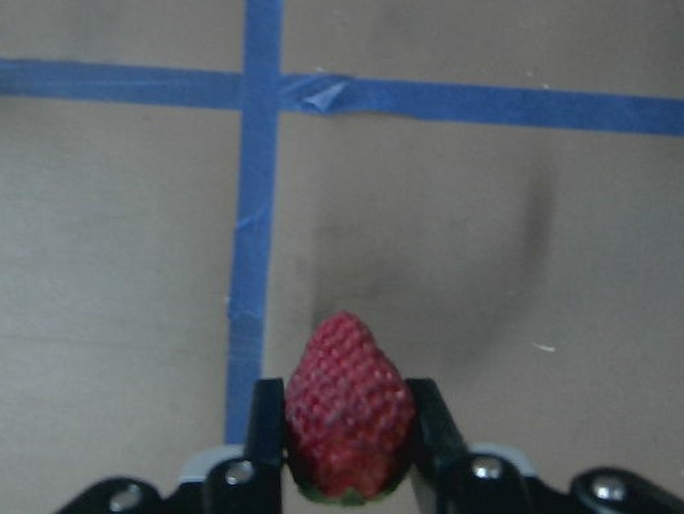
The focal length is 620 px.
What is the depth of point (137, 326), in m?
0.175
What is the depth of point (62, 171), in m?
0.170
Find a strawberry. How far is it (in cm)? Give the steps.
Position in the image: (350, 403)
Edges: (285, 407), (413, 407)
Span in the image = 413 - 285 = 128 px
Real span ~ 2.8 cm
Depth = focal length * real span / span in the image = 620 * 2.8 / 128 = 13.6 cm
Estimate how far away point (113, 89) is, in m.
0.167
